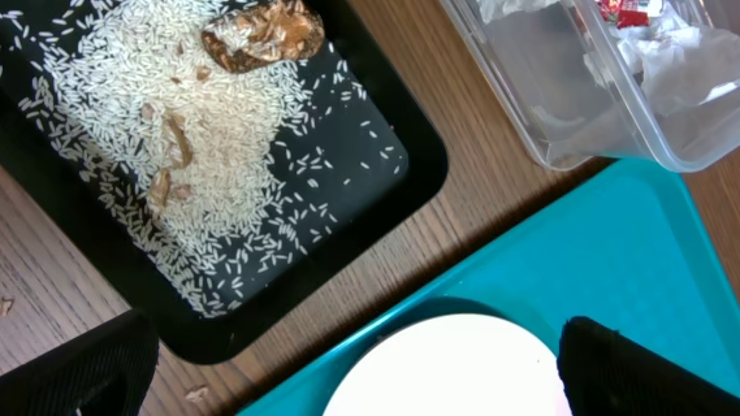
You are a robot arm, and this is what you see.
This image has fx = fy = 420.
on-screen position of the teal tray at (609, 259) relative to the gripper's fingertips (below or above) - Above.
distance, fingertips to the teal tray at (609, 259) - 29.3 cm.
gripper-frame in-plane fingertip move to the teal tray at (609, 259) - 18.8 cm to the right; 11.9 cm down.
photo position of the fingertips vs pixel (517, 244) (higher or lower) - Lower.
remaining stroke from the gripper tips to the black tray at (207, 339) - 10.6 cm.
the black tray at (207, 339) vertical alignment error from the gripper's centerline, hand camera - 11.5 cm down.
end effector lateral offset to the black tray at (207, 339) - 8.8 cm to the left.
